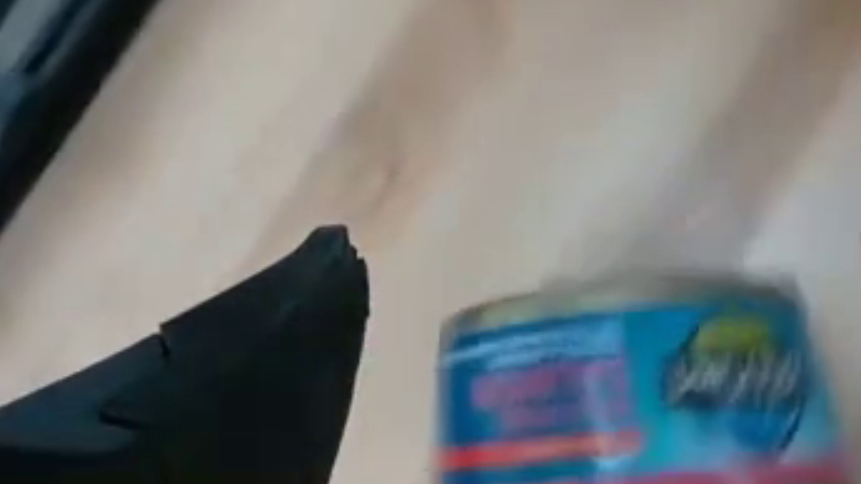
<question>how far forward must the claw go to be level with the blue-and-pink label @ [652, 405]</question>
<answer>approximately 1.9 centimetres</answer>
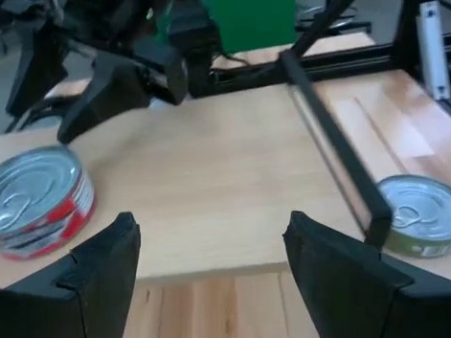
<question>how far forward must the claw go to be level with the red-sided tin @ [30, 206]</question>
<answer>approximately 8.6 centimetres</answer>
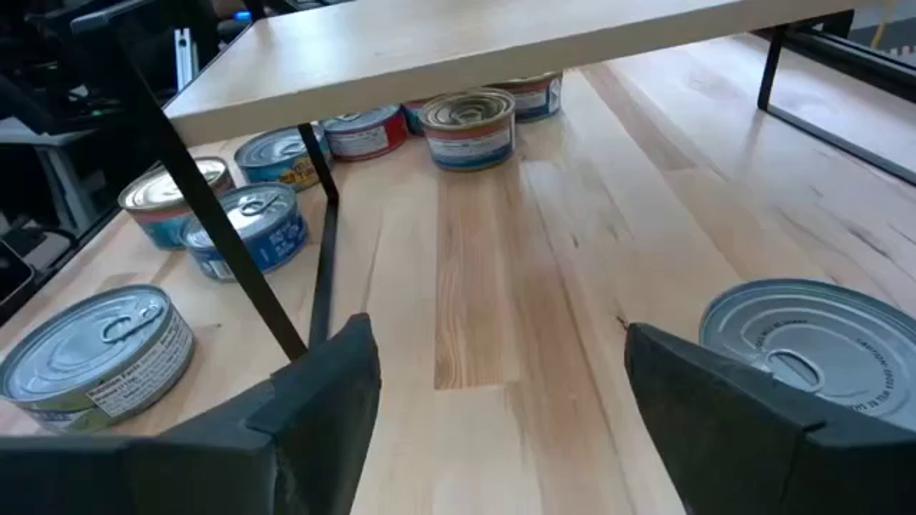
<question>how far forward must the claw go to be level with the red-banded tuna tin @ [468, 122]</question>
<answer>approximately 33.6 centimetres</answer>
